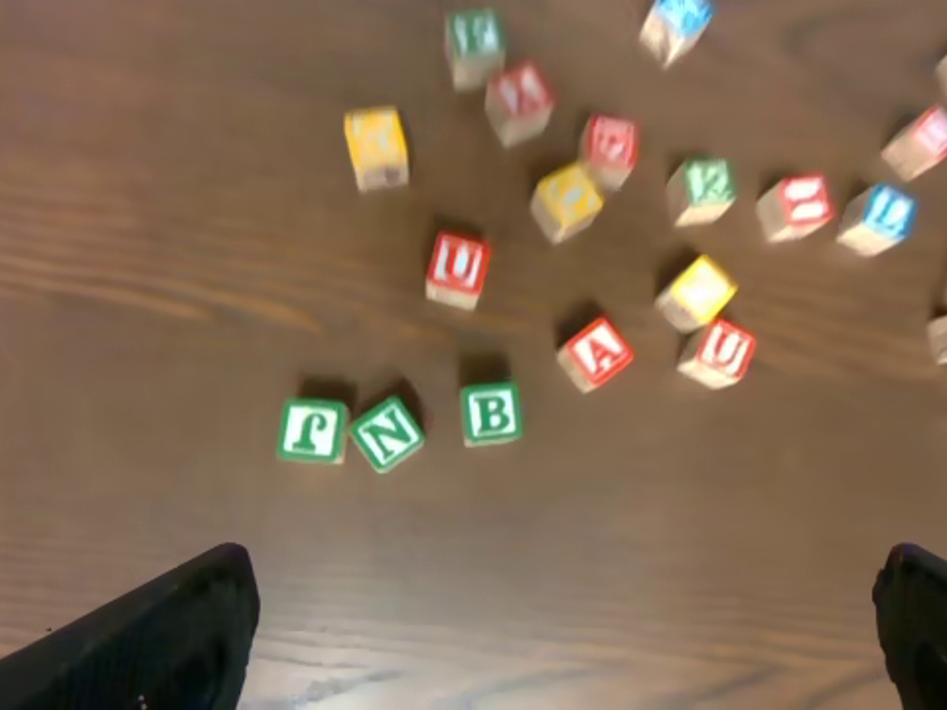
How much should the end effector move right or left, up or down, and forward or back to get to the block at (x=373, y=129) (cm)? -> Left by 10.3 cm; up by 2.9 cm; forward by 30.1 cm
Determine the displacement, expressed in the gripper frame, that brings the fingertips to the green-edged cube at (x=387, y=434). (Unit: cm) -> Left by 8.9 cm; down by 10.9 cm; forward by 20.7 cm
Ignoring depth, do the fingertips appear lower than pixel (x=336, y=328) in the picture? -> Yes
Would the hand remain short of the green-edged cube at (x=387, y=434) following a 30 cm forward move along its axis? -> No
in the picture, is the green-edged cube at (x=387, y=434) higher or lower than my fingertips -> Higher
